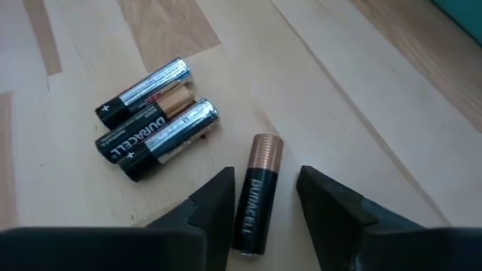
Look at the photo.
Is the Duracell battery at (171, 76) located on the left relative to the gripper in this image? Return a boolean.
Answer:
True
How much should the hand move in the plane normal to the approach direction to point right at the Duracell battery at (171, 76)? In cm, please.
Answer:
The alignment correction needed for the Duracell battery at (171, 76) in the gripper's frame is 4.6 centimetres to the left and 4.1 centimetres up.
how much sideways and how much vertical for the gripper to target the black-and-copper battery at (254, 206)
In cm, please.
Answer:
The end effector points straight at the black-and-copper battery at (254, 206) after shifting 0.6 centimetres to the left and 0.5 centimetres down.
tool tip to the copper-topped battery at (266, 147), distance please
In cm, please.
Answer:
The copper-topped battery at (266, 147) is located 1.4 centimetres from the end effector's fingertips.
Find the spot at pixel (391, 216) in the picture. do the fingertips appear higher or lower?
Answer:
In the picture, the fingertips appear higher than the spot at pixel (391, 216).
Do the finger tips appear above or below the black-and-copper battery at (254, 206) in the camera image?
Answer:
In the camera image, the finger tips are above the black-and-copper battery at (254, 206).
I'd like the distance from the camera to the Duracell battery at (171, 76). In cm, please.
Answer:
The distance between the camera and the Duracell battery at (171, 76) comes out to 11.9 centimetres.
